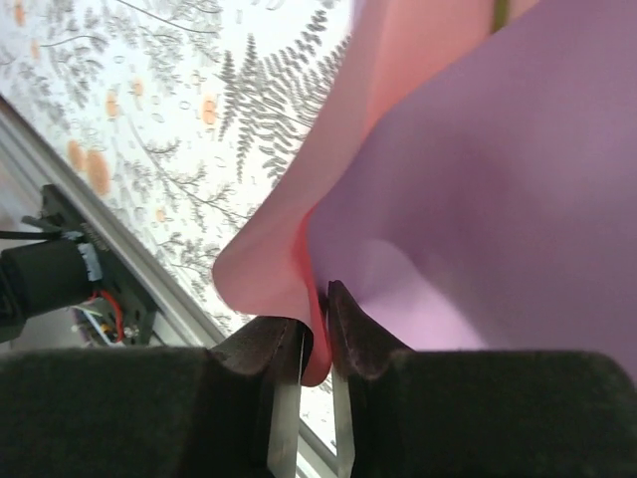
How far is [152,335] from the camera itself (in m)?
0.34

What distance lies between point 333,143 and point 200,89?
0.11m

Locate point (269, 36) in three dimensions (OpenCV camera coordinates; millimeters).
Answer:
(-25, -99, 191)

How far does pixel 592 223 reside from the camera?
4.89 inches

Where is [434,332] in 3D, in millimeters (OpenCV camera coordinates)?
(49, 41, 169)

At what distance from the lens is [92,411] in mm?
31

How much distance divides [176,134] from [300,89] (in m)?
0.11

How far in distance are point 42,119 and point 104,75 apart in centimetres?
14.3

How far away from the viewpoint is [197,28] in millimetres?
221

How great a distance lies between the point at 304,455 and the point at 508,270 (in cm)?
18.5

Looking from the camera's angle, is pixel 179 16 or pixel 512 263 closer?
pixel 512 263

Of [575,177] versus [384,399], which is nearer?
[384,399]

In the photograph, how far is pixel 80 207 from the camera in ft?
1.22

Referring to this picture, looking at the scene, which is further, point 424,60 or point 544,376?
point 424,60

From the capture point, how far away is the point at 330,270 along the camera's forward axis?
0.577 feet

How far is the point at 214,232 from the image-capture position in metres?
0.25

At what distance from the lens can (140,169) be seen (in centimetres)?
29.1
